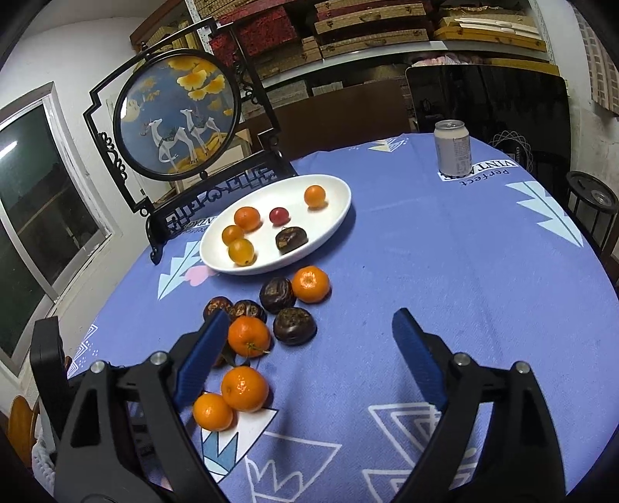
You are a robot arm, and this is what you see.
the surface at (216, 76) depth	38.0 cm
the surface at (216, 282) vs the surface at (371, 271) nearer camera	the surface at (371, 271)
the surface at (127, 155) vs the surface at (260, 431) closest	the surface at (260, 431)
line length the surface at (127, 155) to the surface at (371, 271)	55.4 cm
